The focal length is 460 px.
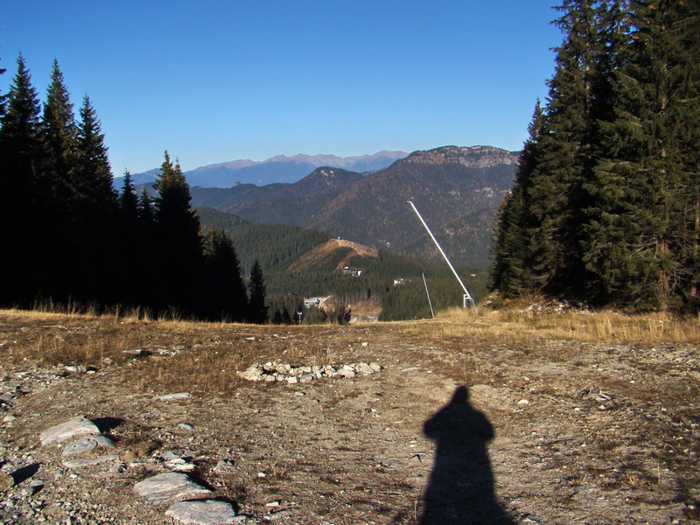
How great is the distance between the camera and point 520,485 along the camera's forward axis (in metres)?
4.37

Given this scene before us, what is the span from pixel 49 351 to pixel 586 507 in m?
9.04

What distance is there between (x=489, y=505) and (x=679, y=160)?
16433 mm

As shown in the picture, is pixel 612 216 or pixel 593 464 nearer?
pixel 593 464

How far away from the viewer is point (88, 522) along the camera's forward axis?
11.9 feet

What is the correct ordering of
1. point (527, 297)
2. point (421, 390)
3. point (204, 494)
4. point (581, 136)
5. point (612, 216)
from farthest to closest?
point (527, 297), point (581, 136), point (612, 216), point (421, 390), point (204, 494)

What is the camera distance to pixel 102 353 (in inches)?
356

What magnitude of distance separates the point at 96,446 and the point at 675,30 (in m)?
20.2

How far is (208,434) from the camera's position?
5.57 m

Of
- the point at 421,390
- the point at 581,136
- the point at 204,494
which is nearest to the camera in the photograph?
the point at 204,494

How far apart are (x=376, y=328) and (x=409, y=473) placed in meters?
10.4

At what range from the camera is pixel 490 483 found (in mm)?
4476

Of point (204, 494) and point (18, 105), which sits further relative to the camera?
point (18, 105)

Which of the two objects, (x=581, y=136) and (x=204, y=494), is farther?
(x=581, y=136)

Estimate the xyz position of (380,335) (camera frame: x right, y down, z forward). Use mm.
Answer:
(857, 2086, 13167)

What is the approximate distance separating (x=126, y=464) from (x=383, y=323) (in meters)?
14.5

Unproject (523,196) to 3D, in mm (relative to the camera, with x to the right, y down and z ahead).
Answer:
(13598, -5166, 36318)

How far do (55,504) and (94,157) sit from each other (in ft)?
132

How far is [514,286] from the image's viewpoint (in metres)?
32.7

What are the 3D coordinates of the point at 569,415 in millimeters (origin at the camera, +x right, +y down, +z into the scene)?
(2894, 2019, 6131)

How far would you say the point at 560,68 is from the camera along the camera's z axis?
2630 cm

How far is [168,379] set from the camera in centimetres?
778

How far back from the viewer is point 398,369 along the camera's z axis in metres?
9.04
